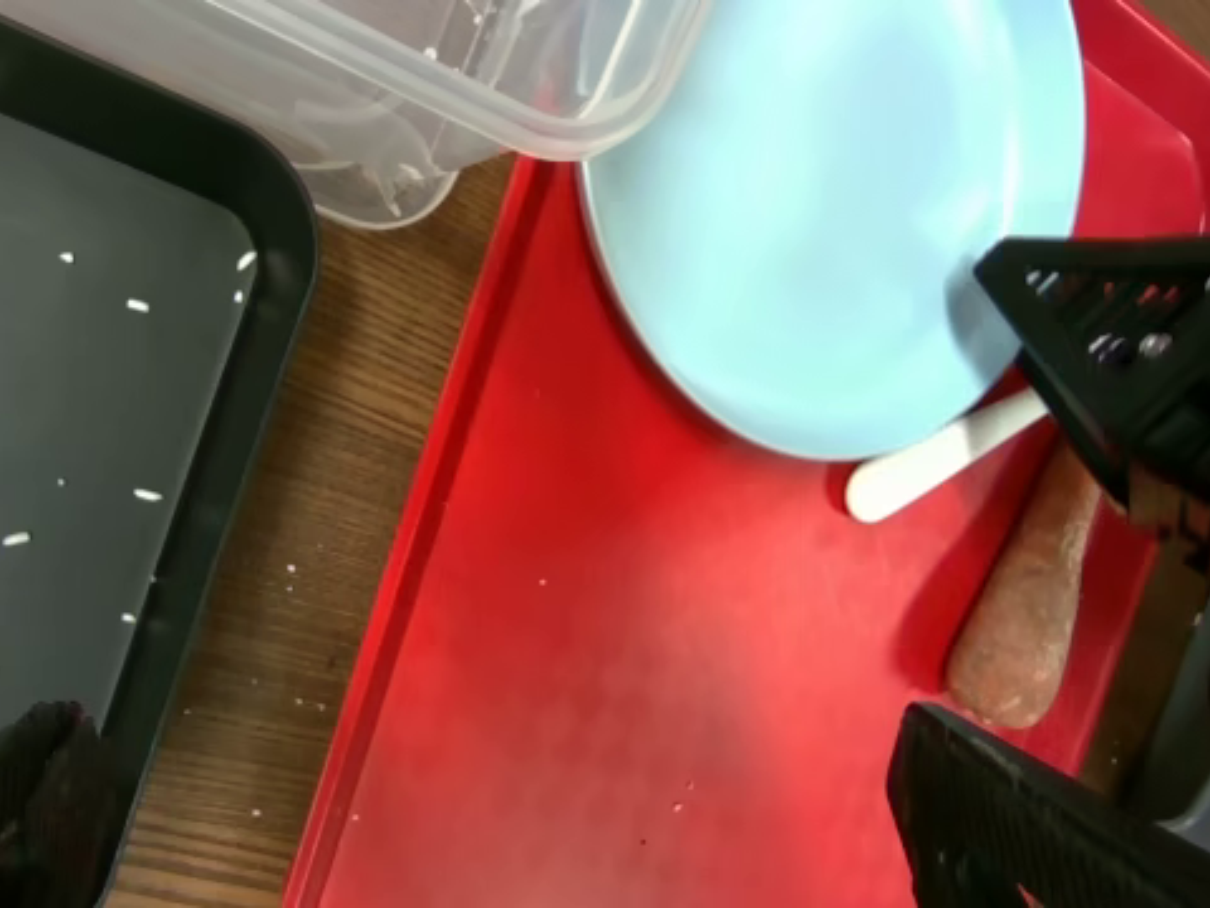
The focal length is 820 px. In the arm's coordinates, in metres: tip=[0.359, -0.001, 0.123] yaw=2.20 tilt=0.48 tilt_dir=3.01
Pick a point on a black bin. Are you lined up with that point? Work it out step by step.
Black bin: at (172, 505)
Going straight down, the gripper lands at: (327, 525)
Error right in the picture ≈ -0.039 m
Error up in the picture ≈ 0.008 m
Picture right, in the arm's axes = (cos(yaw), sin(yaw)) = (cos(2.20), sin(2.20)) = (-0.589, 0.808)
Picture up, in the arm's axes = (-sin(yaw), cos(yaw)) = (-0.808, -0.589)
Move = error right × picture right + error up × picture up = -0.039 × (-0.589, 0.808) + 0.008 × (-0.808, -0.589) = (0.017, -0.036) m
Goal = tip + move = (0.359, -0.001) + (0.017, -0.036) = (0.376, -0.037) m
Distance to move = √(0.017² + (-0.036)²) = 0.040 m
Lined up (within 0.02 m)? 0.040 ≥ 0.02, so no
